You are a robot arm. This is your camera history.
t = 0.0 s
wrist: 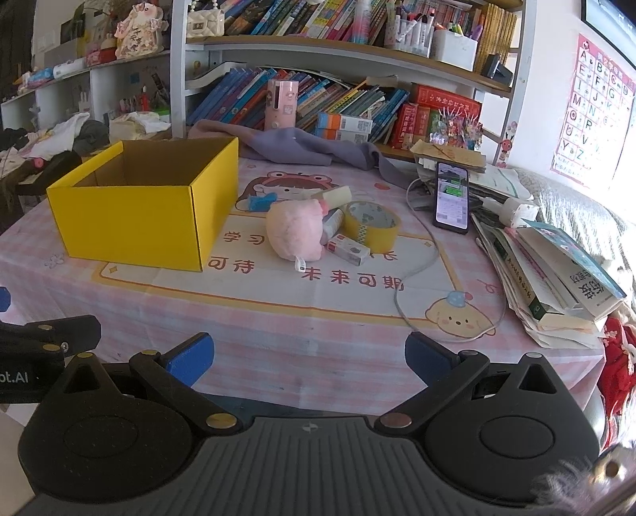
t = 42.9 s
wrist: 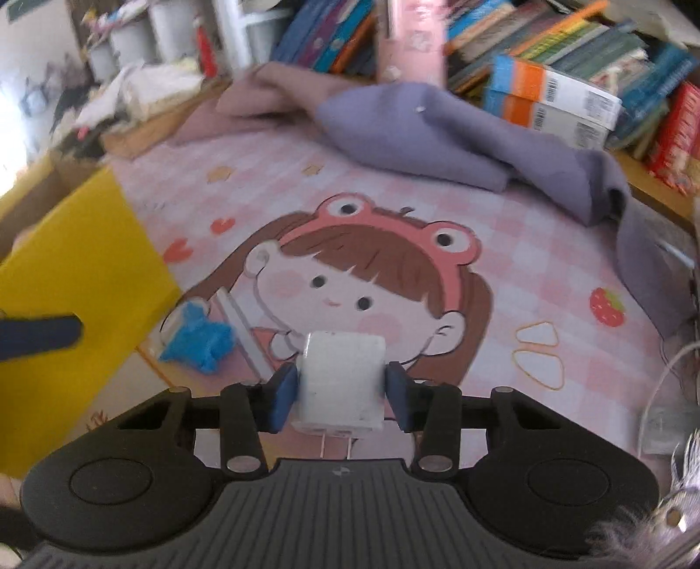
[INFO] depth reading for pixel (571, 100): 226 millimeters
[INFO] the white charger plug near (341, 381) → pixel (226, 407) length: 63 millimeters
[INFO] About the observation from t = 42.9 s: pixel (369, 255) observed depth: 237 millimeters
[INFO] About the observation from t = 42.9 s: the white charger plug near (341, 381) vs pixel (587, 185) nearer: The white charger plug near (341, 381)
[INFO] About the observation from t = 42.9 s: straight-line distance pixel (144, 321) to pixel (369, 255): 171 millimeters
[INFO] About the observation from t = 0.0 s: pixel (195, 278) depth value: 346 millimeters
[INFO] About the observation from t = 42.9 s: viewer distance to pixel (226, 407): 80 millimeters
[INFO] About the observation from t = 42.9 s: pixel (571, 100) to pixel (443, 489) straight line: 365 millimeters
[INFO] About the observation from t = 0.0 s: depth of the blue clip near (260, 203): 484 millimeters
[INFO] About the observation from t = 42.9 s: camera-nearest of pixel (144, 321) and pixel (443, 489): Pixel (443, 489)
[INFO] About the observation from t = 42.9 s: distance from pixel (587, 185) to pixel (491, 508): 298 millimeters
